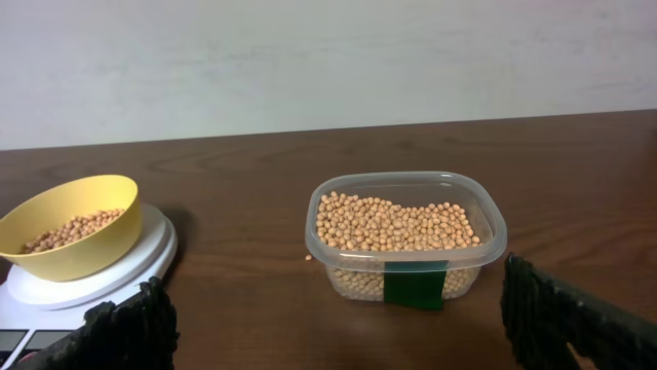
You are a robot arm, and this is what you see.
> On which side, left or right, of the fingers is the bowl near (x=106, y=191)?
left
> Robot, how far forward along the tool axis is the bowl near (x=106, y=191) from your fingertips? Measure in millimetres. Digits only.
248
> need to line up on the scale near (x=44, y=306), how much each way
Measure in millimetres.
244 left / 145 down
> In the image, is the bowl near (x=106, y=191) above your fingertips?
yes
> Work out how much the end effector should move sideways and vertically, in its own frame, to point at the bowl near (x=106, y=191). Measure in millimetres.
239 left / 85 down
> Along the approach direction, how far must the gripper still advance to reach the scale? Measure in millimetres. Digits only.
142
